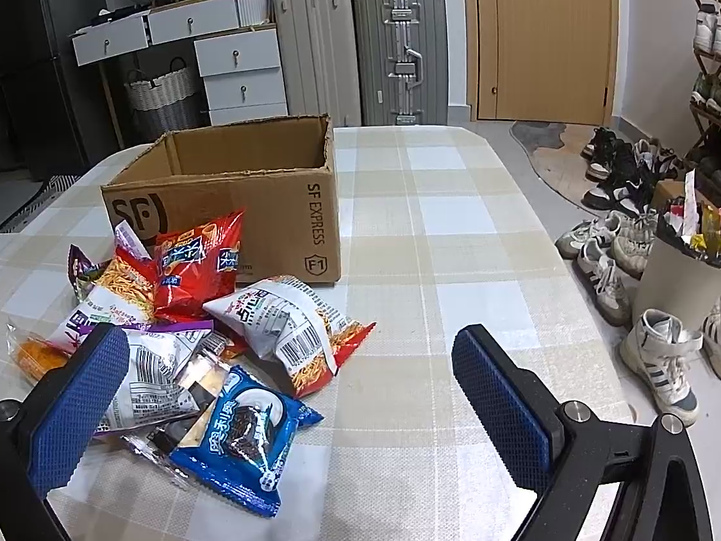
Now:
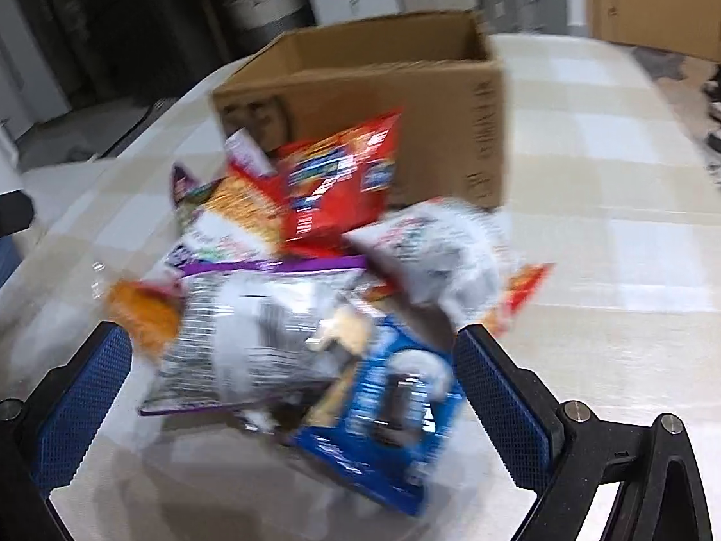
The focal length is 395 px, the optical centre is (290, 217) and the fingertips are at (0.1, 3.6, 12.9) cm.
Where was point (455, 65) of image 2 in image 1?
[295, 170]
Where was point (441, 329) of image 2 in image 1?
[278, 373]
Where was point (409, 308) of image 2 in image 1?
[257, 362]
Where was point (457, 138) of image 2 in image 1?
[296, 228]
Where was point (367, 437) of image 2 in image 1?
[225, 454]
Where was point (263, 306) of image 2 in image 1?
[139, 352]
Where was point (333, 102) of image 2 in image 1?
[198, 201]
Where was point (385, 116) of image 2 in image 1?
[235, 213]
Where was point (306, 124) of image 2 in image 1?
[176, 218]
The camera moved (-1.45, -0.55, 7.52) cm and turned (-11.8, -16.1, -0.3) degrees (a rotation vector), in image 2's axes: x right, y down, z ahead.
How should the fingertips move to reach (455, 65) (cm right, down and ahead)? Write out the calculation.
Match in image 1: (295, 170)
Lens distortion: too large to triangulate
Depth ≈ 21.4 cm
Right of the camera ≈ 10.1 cm
Down from the camera ≈ -9.4 cm
From the fingertips = (right, down, depth) - fingertips = (10.1, -9.4, 21.4) - (0.1, 3.6, 12.9) = (10.0, -13.0, 8.5) cm
If I closed now, would that point be between the fingertips? no
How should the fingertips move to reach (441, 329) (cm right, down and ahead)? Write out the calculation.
Match in image 1: (278, 373)
Lens distortion: too large to triangulate
Depth ≈ 21.6 cm
Right of the camera ≈ 8.9 cm
Down from the camera ≈ 6.6 cm
From the fingertips = (right, down, depth) - fingertips = (8.9, 6.6, 21.6) - (0.1, 3.6, 12.9) = (8.8, 3.0, 8.7) cm
If I closed now, would that point be between the fingertips? no
